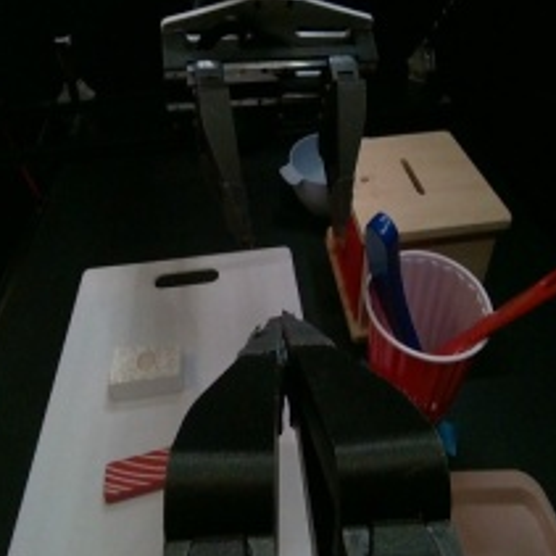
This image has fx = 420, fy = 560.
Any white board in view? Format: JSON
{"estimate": true}
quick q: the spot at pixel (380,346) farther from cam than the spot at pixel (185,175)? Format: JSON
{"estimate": false}
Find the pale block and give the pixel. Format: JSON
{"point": [143, 367]}
